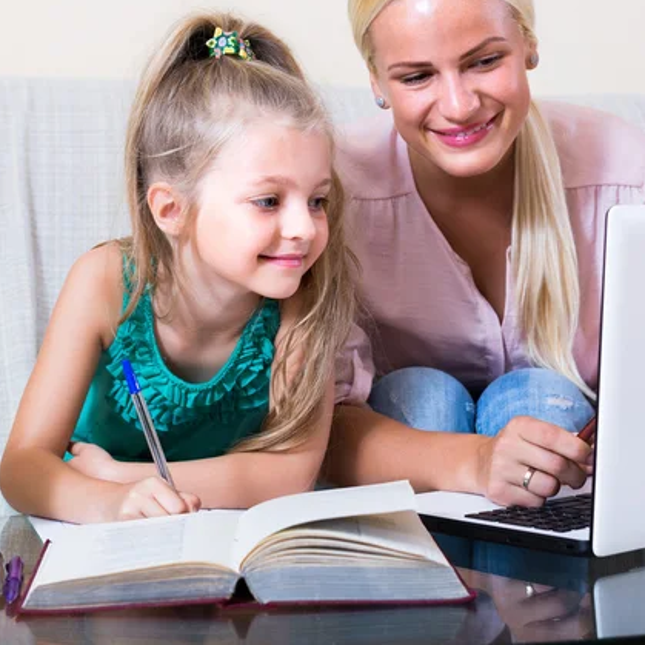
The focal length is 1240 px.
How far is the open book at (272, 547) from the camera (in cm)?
79.1
